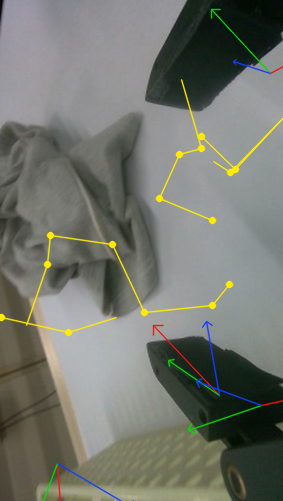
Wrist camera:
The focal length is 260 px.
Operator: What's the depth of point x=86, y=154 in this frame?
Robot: 0.222 m
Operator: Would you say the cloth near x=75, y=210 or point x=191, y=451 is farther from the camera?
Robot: the cloth near x=75, y=210
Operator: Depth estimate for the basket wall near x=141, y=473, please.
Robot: 0.140 m
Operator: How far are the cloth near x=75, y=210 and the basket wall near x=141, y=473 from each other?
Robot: 0.174 m
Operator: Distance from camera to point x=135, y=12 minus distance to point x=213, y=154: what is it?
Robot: 0.040 m
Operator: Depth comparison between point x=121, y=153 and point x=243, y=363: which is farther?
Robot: point x=121, y=153
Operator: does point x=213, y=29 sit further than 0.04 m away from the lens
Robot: yes
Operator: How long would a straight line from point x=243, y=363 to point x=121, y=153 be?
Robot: 0.187 m
